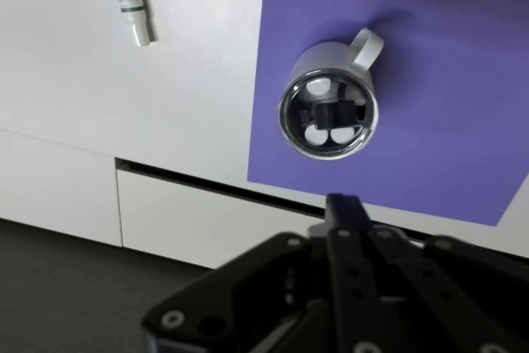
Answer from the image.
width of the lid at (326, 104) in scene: 3.1 inches
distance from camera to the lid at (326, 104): 12.1 inches
